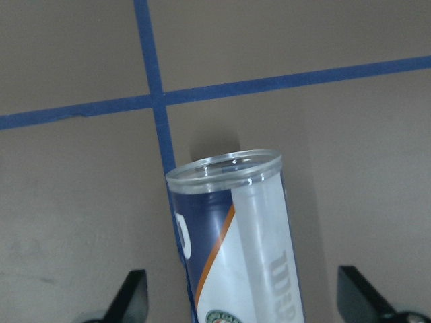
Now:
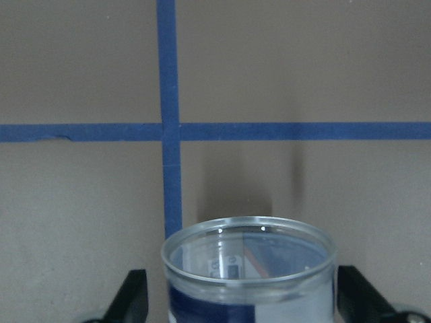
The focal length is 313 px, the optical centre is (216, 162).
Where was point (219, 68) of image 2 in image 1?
[186, 48]
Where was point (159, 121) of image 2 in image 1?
[148, 93]
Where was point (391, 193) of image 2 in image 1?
[324, 123]
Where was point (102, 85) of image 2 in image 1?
[101, 72]
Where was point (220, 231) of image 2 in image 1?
[205, 168]
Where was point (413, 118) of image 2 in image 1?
[331, 66]
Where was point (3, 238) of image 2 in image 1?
[42, 198]
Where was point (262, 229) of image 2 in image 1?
[234, 161]
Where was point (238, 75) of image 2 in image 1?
[201, 51]
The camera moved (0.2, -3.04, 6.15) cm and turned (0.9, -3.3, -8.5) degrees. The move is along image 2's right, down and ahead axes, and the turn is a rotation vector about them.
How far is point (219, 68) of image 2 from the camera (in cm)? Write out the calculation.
In image 1: (186, 48)
Lens distortion: small
Corrected for the turn = (186, 48) rotated by (-0.9, 3.3, 8.5) degrees = (221, 52)
Disparity in y = 52 - 68 = -16 px
Pixels from centre = 52 - 162 = -110 px
Depth = (focal length × move down - pixels from centre × move ahead) / disparity = (313 × (-3.04) - (-110) × 6.15) / (-16) = (-951.52 - (-676.5)) / (-16) = -275.02 / (-16) = 17.2 cm
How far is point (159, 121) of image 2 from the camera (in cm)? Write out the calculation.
In image 1: (148, 93)
Lens distortion: small
Corrected for the turn = (148, 93) rotated by (-0.9, 3.3, 8.5) degrees = (177, 91)
Disparity in y = 91 - 121 = -30 px
Pixels from centre = 91 - 162 = -71 px
Depth = (focal length × move down - pixels from centre × move ahead) / disparity = (313 × (-3.04) - (-71) × 6.15) / (-30) = (-951.52 - (-436.65)) / (-30) = -514.87 / (-30) = 17.2 cm
